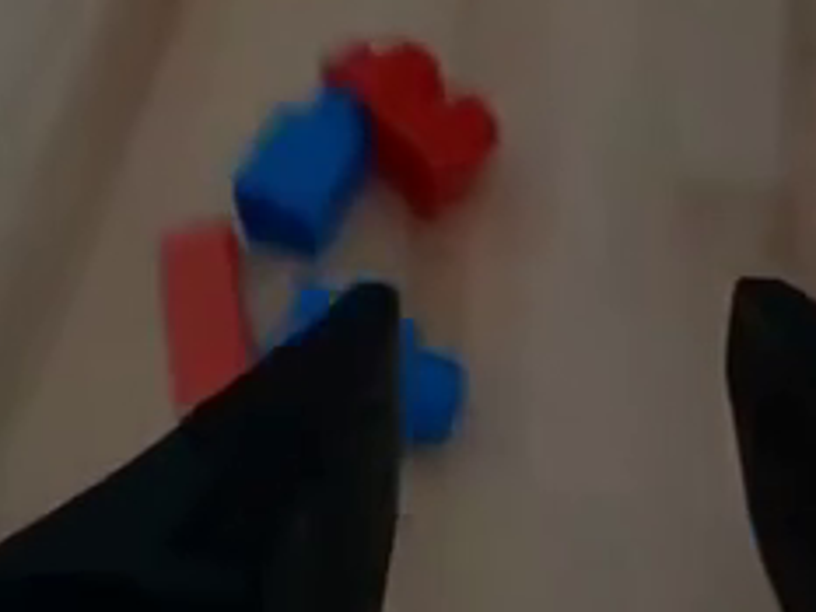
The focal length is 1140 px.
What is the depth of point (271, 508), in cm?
6.4
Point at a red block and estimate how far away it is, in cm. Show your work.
Position in the image: (436, 124)
Edge pixels: (344, 52), (473, 180)
Size in the image = sqrt((473 - 344)**2 + (180 - 52)**2) = 182 px
True size ~ 6.7 cm
Depth = focal length * true size / size in the image = 1140 * 6.7 / 182 = 42.0 cm
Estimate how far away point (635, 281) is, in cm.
40.2
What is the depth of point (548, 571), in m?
0.343
